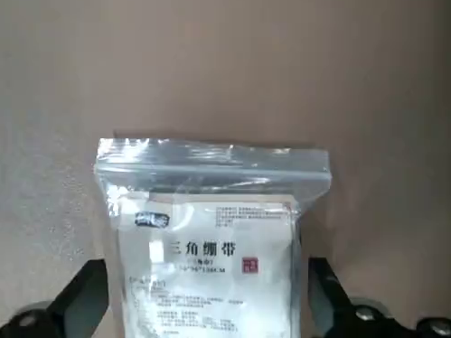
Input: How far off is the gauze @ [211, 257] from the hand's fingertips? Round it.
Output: 2 centimeters
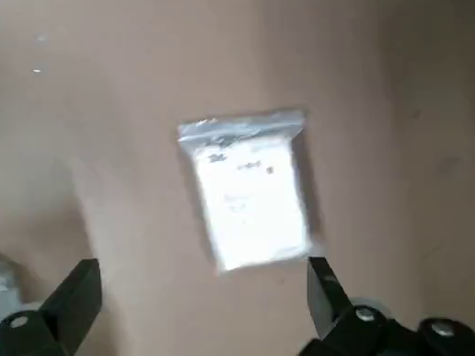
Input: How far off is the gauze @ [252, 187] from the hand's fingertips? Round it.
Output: 13 centimeters
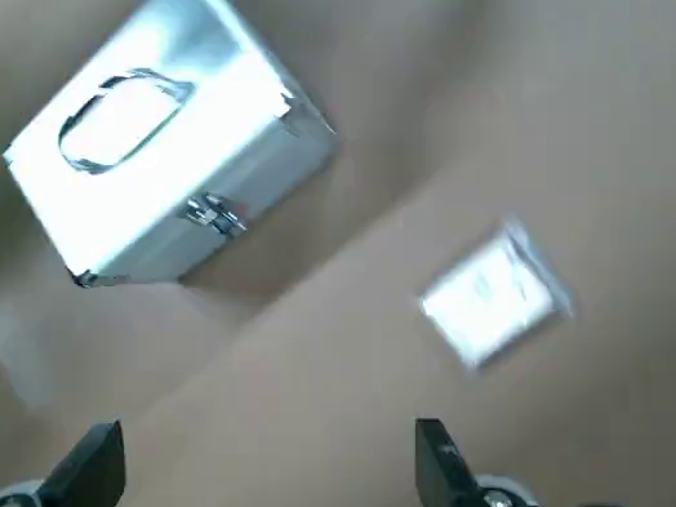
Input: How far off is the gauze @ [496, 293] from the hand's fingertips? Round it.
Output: 36 centimeters
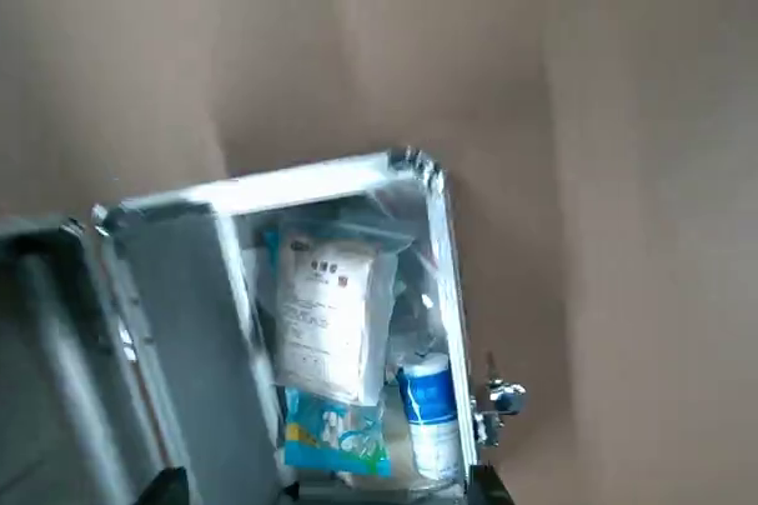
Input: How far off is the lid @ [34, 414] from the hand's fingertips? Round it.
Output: 15 centimeters
